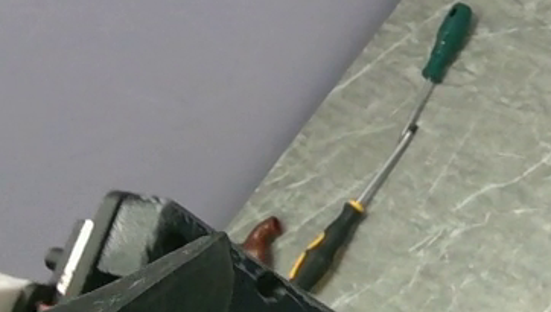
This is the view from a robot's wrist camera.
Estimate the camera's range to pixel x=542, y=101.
22.8 inches

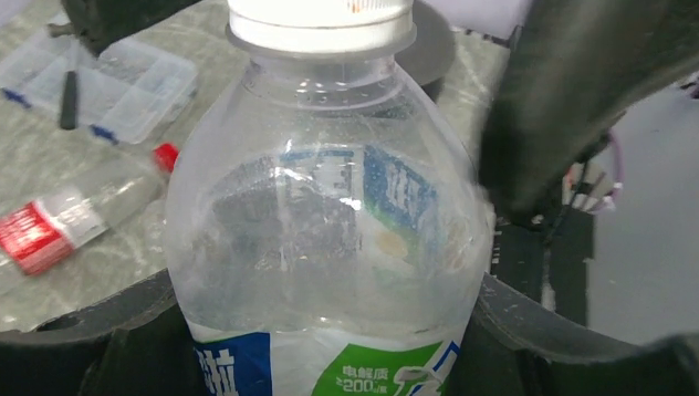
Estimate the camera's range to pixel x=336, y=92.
3.1 inches

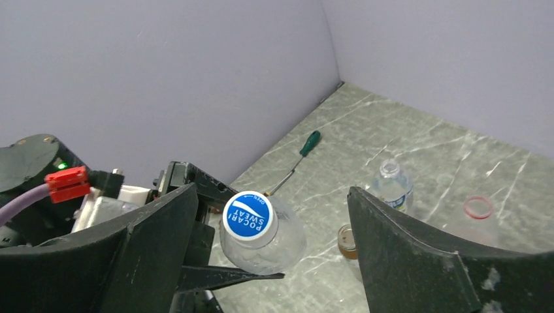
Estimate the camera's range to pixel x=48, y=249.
2.5 inches

